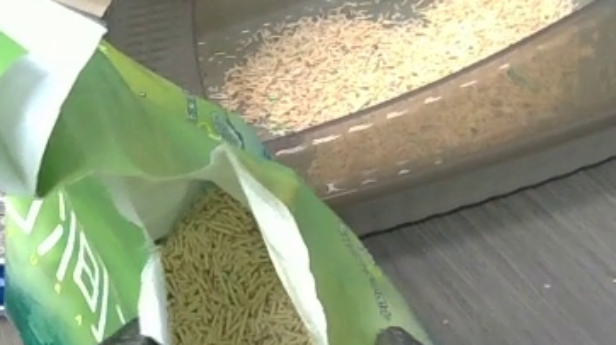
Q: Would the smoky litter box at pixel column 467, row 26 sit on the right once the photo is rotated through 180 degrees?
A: no
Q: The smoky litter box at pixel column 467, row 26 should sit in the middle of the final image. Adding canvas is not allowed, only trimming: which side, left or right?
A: left
